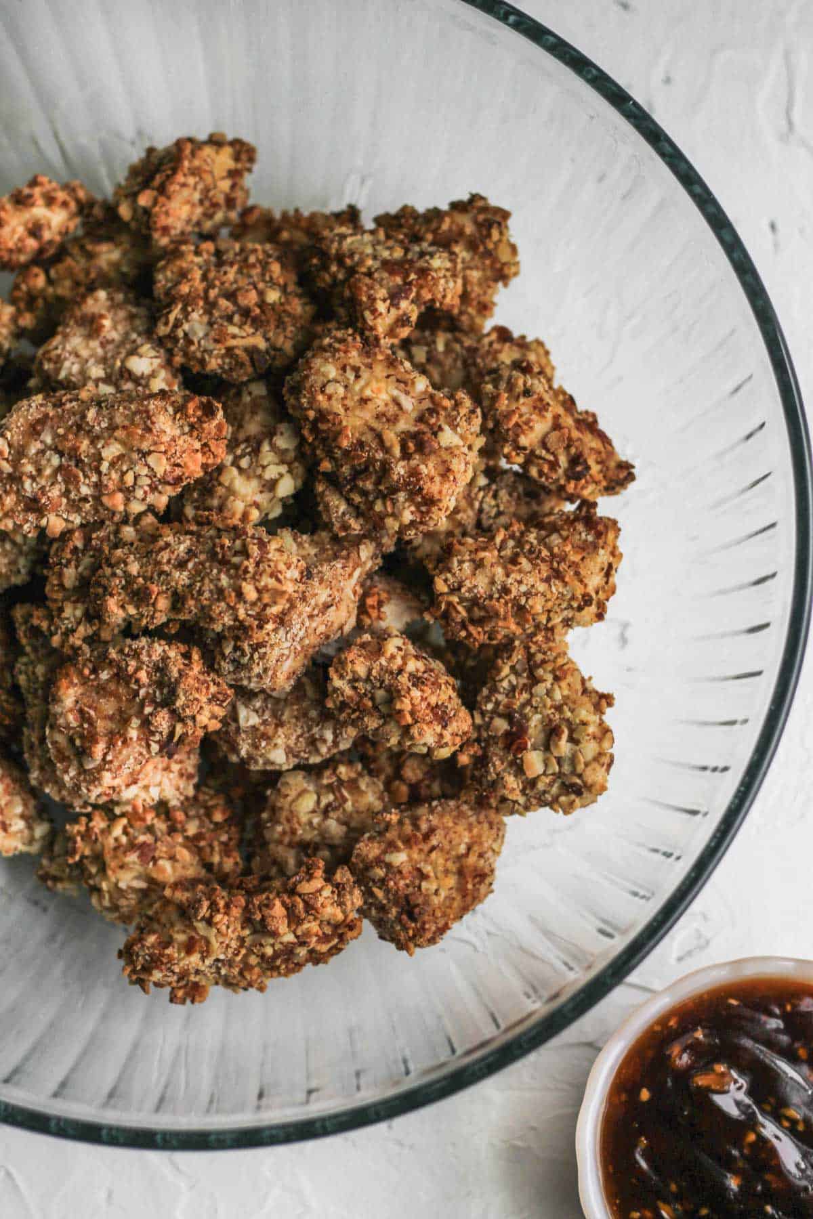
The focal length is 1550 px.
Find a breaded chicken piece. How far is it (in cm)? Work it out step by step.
Position in the image: (212, 591)
Edges: (49, 577), (356, 603)
Size in pixels = √((356 − 49)² + (603 − 577)²) = 308 px
Actual size ≈ 6.5 cm
Depth = focal length × actual size / size in pixels = 1550 × 6.5 / 308 = 32.7 cm
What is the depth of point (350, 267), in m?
0.337
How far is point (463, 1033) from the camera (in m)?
0.385
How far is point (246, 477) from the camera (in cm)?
33.8
